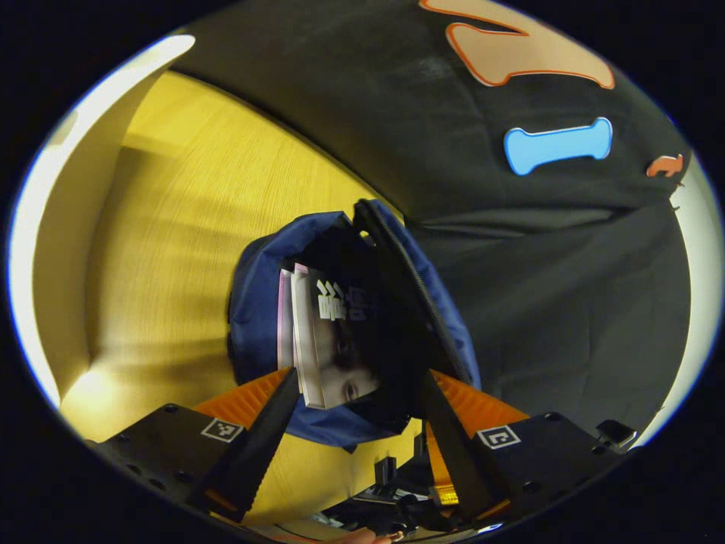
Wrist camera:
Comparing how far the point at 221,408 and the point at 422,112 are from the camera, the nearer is the point at 221,408.
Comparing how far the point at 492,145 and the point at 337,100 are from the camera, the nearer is the point at 337,100.
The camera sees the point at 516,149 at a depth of 32.3 centimetres.
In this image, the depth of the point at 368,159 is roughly 41.9 centimetres.
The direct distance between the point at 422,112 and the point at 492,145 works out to 14.7 centimetres.
